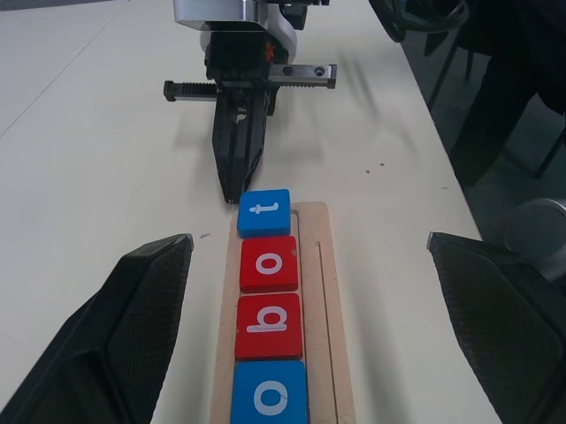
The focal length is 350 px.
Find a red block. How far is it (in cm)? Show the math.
Location: (268, 322)
Endpoints: (267, 295), (269, 359)
Size in pixels = sqrt((269 - 267)^2 + (359 - 295)^2) = 64 px
True size ≈ 2.9 cm
Distance from the camera = focal length * true size / size in pixels = 350 * 2.9 / 64 = 15.9 cm
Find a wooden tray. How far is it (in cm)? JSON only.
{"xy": [331, 401], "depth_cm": 14.0}
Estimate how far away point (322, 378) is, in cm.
14.8
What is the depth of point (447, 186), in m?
0.23
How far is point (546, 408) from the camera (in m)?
0.06
